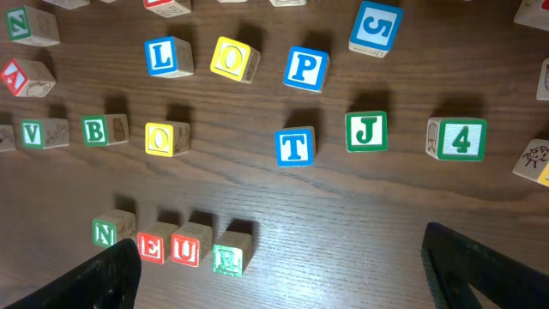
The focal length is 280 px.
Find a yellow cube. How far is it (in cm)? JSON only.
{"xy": [235, 60], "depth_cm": 22.9}
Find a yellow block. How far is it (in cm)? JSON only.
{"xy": [159, 131], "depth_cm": 25.7}
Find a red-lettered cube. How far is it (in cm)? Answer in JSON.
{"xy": [153, 239], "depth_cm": 28.0}
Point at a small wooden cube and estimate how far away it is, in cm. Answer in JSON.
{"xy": [113, 226], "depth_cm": 29.0}
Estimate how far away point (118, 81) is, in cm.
29.4
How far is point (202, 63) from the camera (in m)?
0.268
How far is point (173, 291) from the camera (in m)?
0.323
